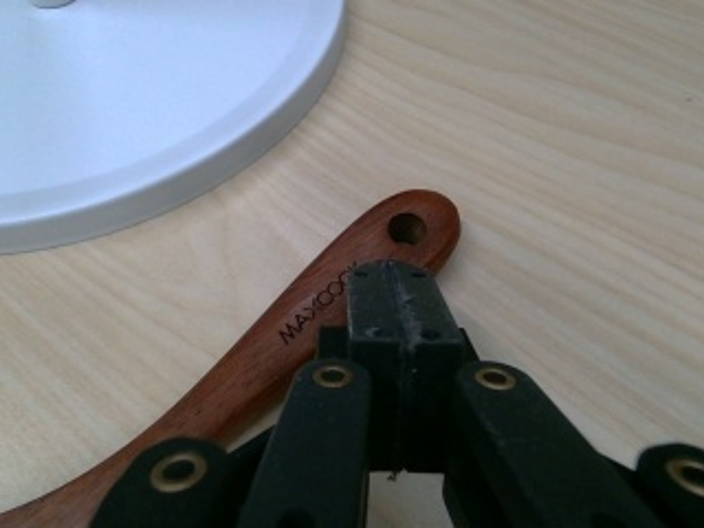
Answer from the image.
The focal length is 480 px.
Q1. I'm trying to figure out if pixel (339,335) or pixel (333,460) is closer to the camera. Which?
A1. Pixel (333,460)

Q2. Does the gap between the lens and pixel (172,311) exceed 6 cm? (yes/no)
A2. Yes

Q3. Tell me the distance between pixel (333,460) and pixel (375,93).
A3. Around 13.4 cm

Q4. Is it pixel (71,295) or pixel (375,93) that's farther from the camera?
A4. Pixel (375,93)

